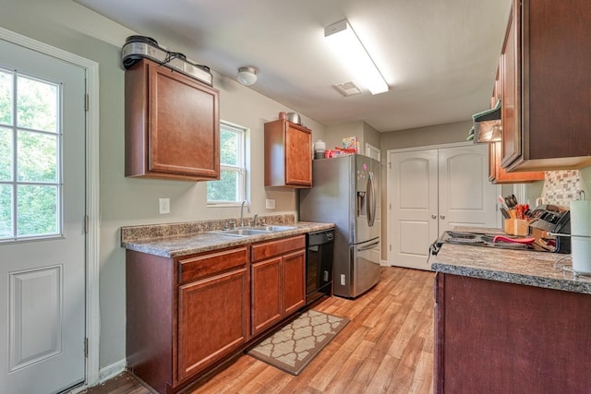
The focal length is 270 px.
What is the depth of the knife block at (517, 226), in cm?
212.1
